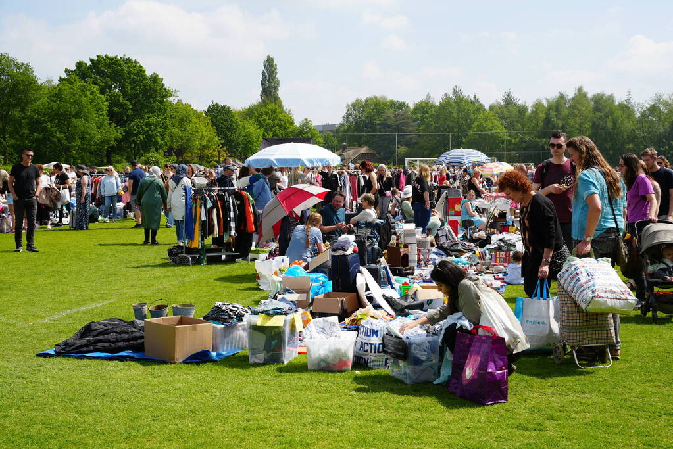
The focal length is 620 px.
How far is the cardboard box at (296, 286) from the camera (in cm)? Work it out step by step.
Endpoints: (282, 284), (311, 284)
True size ~ 33.2 cm
Size in the image = 311 - 282 = 29 px
Depth = focal length * true size / size in the image = 620 * 33.2 / 29 = 709.8 cm
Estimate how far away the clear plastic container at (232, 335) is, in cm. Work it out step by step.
Endpoints: (212, 337), (247, 337)
True size ~ 31.5 cm
Size in the image = 247 - 212 = 35 px
Depth = focal length * true size / size in the image = 620 * 31.5 / 35 = 558.0 cm
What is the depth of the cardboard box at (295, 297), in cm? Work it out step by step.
Endpoints: (278, 297), (309, 298)
True size ~ 34.7 cm
Size in the image = sqrt((309 - 278)**2 + (298 - 297)**2) = 31 px
Depth = focal length * true size / size in the image = 620 * 34.7 / 31 = 694.0 cm
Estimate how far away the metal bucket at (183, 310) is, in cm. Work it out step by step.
Endpoints: (171, 310), (195, 310)
True size ~ 22.8 cm
Size in the image = 195 - 171 = 24 px
Depth = focal length * true size / size in the image = 620 * 22.8 / 24 = 589.0 cm
